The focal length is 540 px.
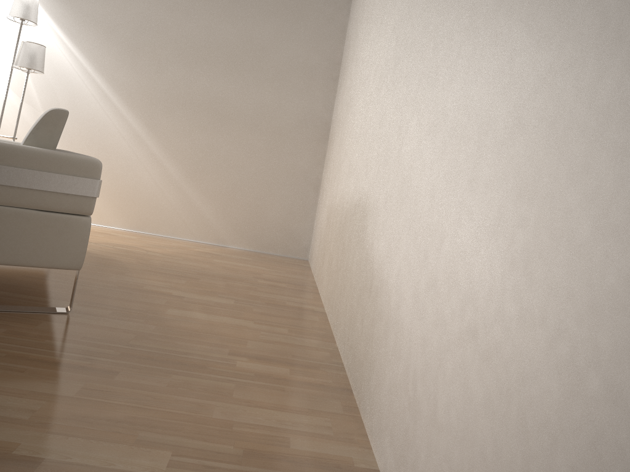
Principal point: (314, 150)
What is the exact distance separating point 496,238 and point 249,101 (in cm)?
394

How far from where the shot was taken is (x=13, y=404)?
48.3 inches

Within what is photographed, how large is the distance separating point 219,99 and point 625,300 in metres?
4.29

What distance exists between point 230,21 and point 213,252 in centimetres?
196

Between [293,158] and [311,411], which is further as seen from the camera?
[293,158]

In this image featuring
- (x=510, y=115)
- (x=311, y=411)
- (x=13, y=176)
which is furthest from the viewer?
(x=13, y=176)

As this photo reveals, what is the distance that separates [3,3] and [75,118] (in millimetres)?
1158

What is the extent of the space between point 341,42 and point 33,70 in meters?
2.45

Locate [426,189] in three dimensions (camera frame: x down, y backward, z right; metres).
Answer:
(0.09, -1.23, 0.25)

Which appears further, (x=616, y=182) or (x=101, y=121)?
(x=101, y=121)

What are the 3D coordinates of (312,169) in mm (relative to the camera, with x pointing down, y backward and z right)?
(172, -4606, -18)

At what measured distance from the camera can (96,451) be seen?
1.09 m

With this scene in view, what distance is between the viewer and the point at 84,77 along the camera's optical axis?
454 cm

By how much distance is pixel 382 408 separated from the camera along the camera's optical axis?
1274 mm

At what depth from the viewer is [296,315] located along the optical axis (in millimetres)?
2531

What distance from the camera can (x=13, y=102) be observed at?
449 centimetres

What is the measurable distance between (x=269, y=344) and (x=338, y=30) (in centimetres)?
324

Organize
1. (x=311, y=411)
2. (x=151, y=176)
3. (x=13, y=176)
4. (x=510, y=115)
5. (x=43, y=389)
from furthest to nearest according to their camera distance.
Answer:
(x=151, y=176)
(x=13, y=176)
(x=311, y=411)
(x=43, y=389)
(x=510, y=115)

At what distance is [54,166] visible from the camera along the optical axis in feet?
5.95

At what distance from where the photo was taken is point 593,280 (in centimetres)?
54

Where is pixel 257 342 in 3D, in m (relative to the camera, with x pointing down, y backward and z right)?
(0.72, -2.01, -0.22)

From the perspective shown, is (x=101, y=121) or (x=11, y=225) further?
(x=101, y=121)

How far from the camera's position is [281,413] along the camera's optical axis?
4.66 feet
